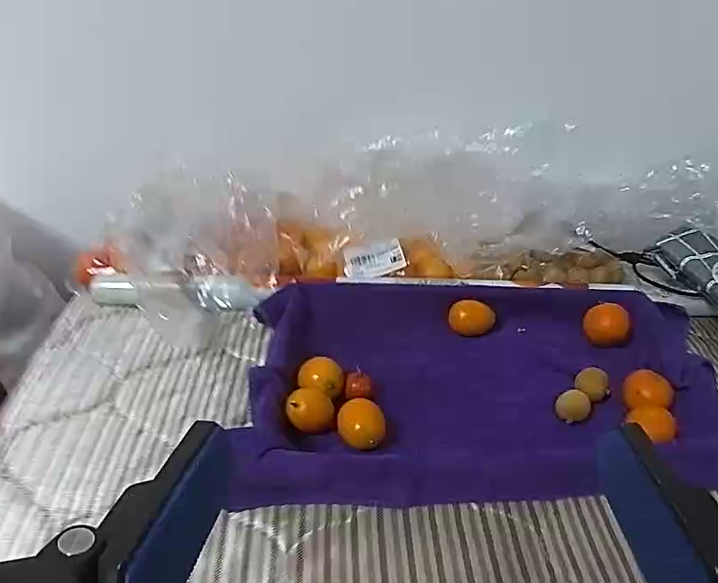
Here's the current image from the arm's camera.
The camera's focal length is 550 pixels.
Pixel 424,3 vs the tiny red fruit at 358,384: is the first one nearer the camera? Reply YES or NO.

NO.

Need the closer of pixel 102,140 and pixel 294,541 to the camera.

pixel 294,541

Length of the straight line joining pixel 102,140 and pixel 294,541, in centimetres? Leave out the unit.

49.2

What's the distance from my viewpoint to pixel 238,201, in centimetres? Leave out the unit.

53.2

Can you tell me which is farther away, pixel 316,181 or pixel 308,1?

pixel 316,181

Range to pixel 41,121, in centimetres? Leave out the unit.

54.9

